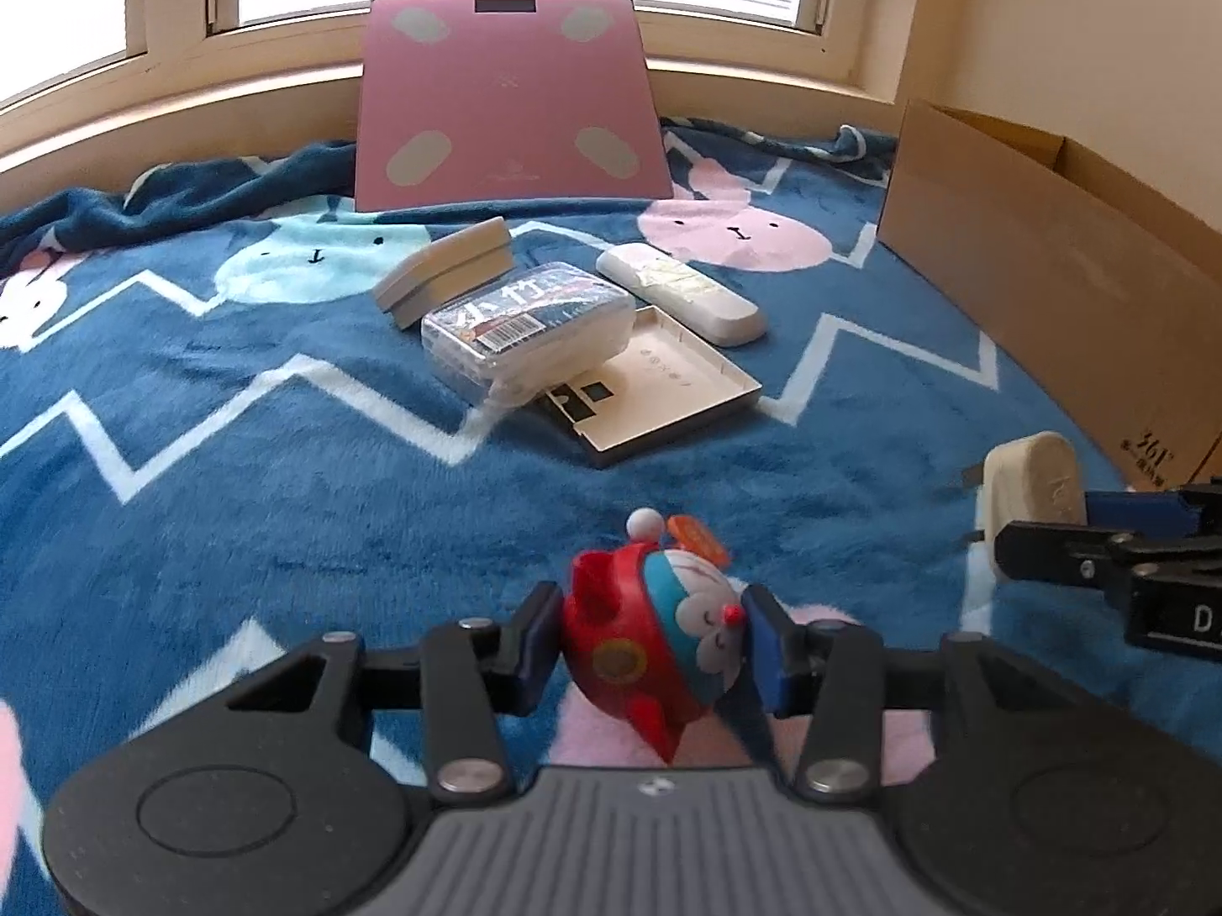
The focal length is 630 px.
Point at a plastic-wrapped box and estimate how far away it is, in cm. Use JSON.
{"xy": [525, 330], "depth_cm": 25.1}
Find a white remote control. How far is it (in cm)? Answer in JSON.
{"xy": [670, 285], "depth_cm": 34.6}
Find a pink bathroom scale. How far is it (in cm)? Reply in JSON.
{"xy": [487, 95], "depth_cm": 45.6}
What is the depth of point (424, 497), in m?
0.223
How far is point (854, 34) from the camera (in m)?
0.636
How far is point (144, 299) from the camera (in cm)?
30.8
